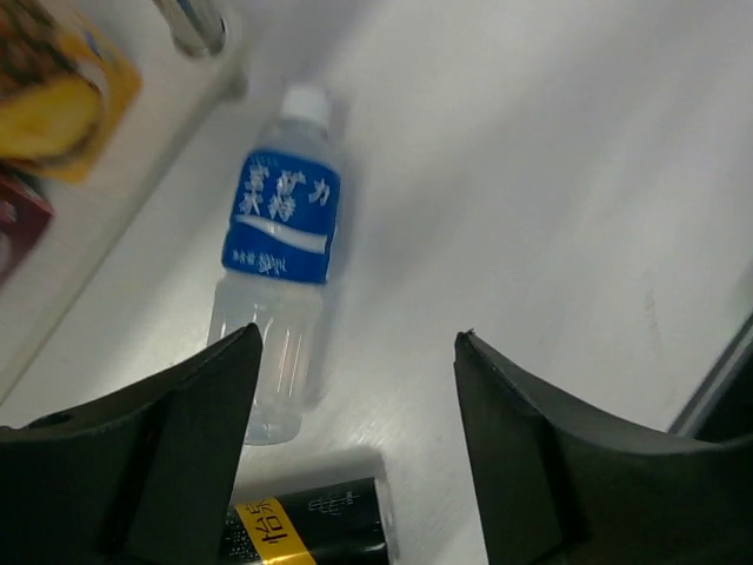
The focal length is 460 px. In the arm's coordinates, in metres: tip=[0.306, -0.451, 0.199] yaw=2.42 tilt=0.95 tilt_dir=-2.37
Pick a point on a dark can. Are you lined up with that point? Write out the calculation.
Dark can: pixel (331, 524)
Going straight down, the gripper lands at: (341, 326)
Error right in the picture ≈ -0.005 m
Error up in the picture ≈ -0.117 m
Picture right, in the arm's axes = (cos(yaw), sin(yaw)) = (cos(2.42), sin(2.42)) = (-0.751, 0.661)
Picture up, in the arm's axes = (-sin(yaw), cos(yaw)) = (-0.661, -0.751)
Move = error right · picture right + error up · picture up = -0.005 · (-0.751, 0.661) + (-0.117) · (-0.661, -0.751) = (0.081, 0.085) m
New position = tip + move = (0.306, -0.451) + (0.081, 0.085) = (0.387, -0.366) m
Length of the move = √(0.081² + 0.085²) = 0.117 m
Lined up (within 0.02 m)? 0.117 ≥ 0.02, so no
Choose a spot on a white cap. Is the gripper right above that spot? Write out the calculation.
White cap: pixel (307, 102)
Going straight down, the gripper lands at: (341, 326)
Error right in the picture ≈ -0.024 m
Error up in the picture ≈ 0.136 m
Picture right, in the arm's axes = (cos(yaw), sin(yaw)) = (cos(2.42), sin(2.42)) = (-0.751, 0.661)
Picture up, in the arm's axes = (-sin(yaw), cos(yaw)) = (-0.661, -0.751)
Move = error right · picture right + error up · picture up = -0.024 · (-0.751, 0.661) + 0.136 · (-0.661, -0.751) = (-0.072, -0.118) m
New position = tip + move = (0.306, -0.451) + (-0.072, -0.118) = (0.234, -0.569) m
Length of the move = √((-0.072)² + (-0.118)²) = 0.138 m
Lined up (within 0.02 m)? 0.138 ≥ 0.02, so no
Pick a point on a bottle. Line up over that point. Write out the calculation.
Bottle: pixel (284, 217)
Going straight down, the gripper lands at: (341, 326)
Error right in the picture ≈ -0.034 m
Error up in the picture ≈ 0.060 m
Picture right, in the arm's axes = (cos(yaw), sin(yaw)) = (cos(2.42), sin(2.42)) = (-0.751, 0.661)
Picture up, in the arm's axes = (-sin(yaw), cos(yaw)) = (-0.661, -0.751)
Move = error right · picture right + error up · picture up = -0.034 · (-0.751, 0.661) + 0.060 · (-0.661, -0.751) = (-0.014, -0.068) m
New position = tip + move = (0.306, -0.451) + (-0.014, -0.068) = (0.292, -0.519) m
Length of the move = √((-0.014)² + (-0.068)²) = 0.069 m
Already lined up (within 0.02 m)? 0.069 ≥ 0.02, so no
